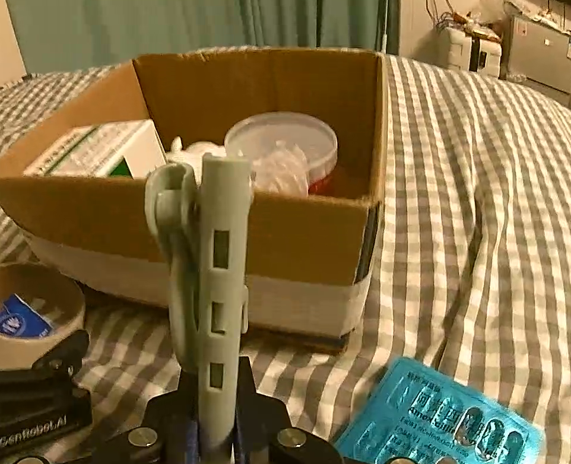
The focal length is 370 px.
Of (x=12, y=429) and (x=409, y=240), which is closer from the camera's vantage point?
(x=12, y=429)

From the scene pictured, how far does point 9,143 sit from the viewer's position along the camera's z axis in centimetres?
39.8

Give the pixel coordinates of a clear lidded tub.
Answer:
(281,137)

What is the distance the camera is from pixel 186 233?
7.5 centimetres

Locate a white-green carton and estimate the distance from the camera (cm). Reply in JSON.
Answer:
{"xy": [102, 149], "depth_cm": 19.5}

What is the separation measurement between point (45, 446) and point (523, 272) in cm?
31.6

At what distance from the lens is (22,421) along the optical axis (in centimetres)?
10.5

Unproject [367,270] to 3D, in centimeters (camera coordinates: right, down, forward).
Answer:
(3.5, 1.6, 15.4)

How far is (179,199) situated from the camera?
0.241ft

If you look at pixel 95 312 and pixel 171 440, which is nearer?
pixel 171 440

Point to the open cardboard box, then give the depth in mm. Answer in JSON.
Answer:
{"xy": [309, 238], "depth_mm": 139}

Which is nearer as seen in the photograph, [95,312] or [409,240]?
[95,312]

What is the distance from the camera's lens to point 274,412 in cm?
8.6

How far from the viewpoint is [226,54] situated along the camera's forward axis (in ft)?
0.914

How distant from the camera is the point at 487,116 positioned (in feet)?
1.237

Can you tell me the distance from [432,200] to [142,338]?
0.245 meters

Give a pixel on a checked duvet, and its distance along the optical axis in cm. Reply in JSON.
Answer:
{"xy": [512, 229], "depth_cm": 25.1}

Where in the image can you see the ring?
(25, 315)

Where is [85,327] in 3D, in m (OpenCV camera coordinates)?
(-0.133, 0.063, 0.213)

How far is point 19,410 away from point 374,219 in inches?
6.41

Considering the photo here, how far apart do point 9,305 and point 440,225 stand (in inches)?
12.53

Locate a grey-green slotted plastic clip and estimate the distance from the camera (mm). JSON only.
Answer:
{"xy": [224, 259], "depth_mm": 70}

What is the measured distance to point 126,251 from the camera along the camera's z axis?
0.170 m
